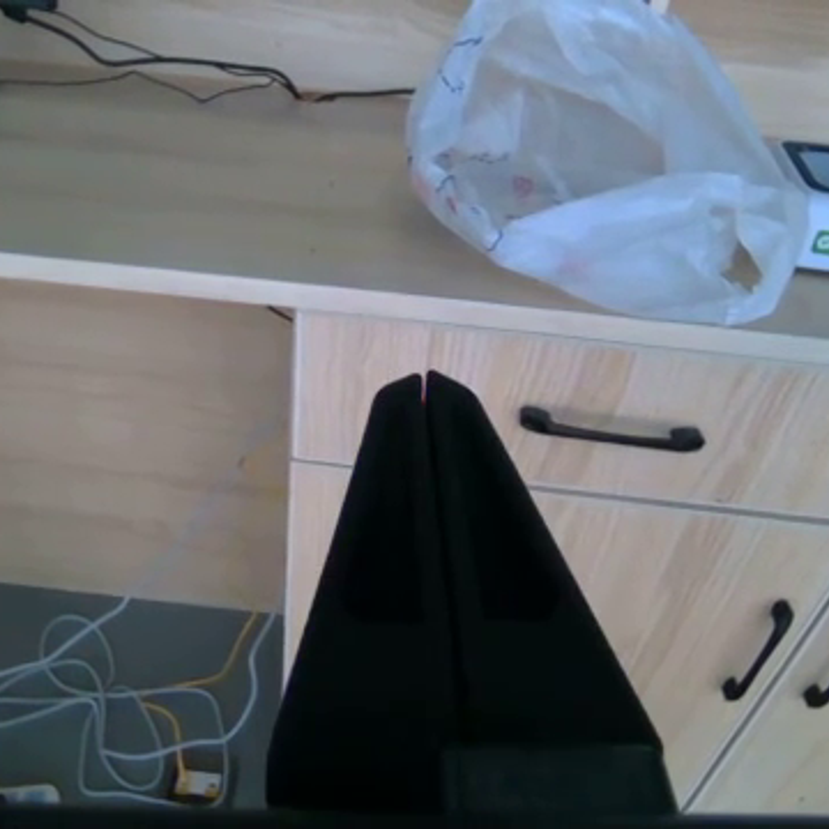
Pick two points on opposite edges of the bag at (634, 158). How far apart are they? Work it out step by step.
True size ≈ 27.3 cm
Edge pixels: (430, 76), (804, 228)
Apparent size = √((804 - 430)² + (228 - 76)²) = 404 px
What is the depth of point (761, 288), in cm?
48.3
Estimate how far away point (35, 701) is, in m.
1.328
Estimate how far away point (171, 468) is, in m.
1.299
